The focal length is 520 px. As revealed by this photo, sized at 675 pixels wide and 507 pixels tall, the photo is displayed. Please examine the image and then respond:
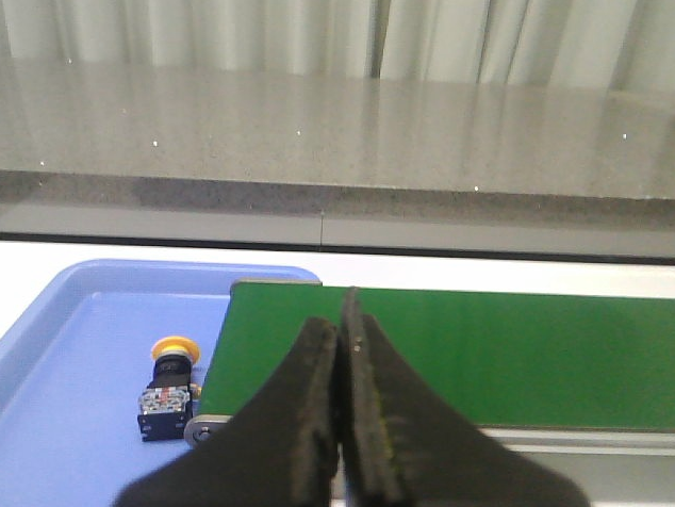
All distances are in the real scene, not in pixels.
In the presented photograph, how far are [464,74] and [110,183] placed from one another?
32.74 inches

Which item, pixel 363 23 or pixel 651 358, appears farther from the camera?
pixel 363 23

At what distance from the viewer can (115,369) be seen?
0.453 meters

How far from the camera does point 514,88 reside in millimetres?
1081

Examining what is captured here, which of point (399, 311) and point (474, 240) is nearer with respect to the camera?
point (399, 311)

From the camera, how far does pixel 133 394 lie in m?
0.430

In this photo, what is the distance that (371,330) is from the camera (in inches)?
4.19

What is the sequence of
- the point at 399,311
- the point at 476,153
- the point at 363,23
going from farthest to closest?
the point at 363,23
the point at 476,153
the point at 399,311

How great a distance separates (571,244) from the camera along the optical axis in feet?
2.090

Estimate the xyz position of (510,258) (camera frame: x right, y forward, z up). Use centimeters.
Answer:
(21.2, 64.2, -0.6)

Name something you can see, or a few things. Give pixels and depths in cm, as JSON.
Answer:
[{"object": "button", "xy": [169, 385], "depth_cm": 40.5}, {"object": "blue tray", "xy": [71, 350], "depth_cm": 46.8}]

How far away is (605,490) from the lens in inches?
14.66

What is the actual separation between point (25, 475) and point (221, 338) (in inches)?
6.10

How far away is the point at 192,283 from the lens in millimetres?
542

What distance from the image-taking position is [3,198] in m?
0.598

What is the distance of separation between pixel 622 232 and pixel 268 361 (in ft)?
1.556

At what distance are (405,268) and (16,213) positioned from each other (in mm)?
456

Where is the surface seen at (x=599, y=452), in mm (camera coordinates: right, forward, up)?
(170, 347, -128)
